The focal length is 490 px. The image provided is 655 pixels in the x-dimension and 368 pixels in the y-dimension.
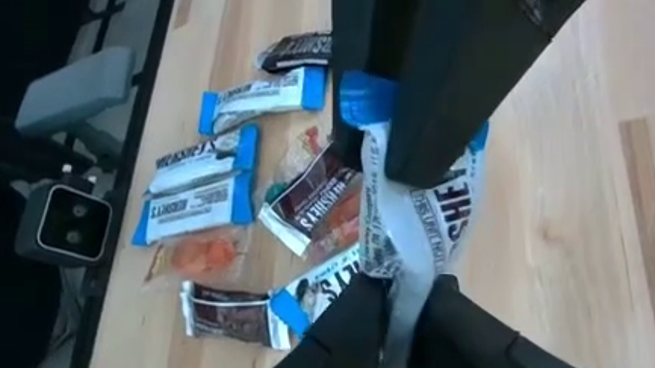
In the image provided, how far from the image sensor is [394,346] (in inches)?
3.73

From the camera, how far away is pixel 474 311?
0.272ft

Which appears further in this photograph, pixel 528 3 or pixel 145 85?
pixel 145 85

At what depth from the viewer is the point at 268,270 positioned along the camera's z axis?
272 millimetres

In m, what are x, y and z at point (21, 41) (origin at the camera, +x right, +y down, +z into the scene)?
(-1.309, -0.606, 2.247)

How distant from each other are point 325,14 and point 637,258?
24.2cm

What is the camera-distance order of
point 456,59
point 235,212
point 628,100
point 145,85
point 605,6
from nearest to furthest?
1. point 456,59
2. point 628,100
3. point 605,6
4. point 235,212
5. point 145,85

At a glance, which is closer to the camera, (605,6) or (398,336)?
(398,336)

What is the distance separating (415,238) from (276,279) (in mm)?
188

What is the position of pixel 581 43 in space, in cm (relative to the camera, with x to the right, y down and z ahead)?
(12.1, -6.7, 23.0)

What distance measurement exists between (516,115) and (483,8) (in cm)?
17.5

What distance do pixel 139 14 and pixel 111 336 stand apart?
7.400 ft

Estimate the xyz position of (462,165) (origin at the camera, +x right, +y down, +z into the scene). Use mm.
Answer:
(25, -3, 91)

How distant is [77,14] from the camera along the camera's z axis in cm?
251.4

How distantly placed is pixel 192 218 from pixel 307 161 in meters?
0.09

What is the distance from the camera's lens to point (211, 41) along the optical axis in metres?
0.39

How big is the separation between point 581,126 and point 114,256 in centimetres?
30.1

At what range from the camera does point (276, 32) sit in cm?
35.6

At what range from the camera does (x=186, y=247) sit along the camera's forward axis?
0.986 ft

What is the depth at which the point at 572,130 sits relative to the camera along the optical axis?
21.5 cm

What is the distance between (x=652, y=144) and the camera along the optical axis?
0.20 meters

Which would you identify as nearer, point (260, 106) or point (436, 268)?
point (436, 268)

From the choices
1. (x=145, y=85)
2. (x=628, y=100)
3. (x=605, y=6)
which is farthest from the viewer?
(x=145, y=85)
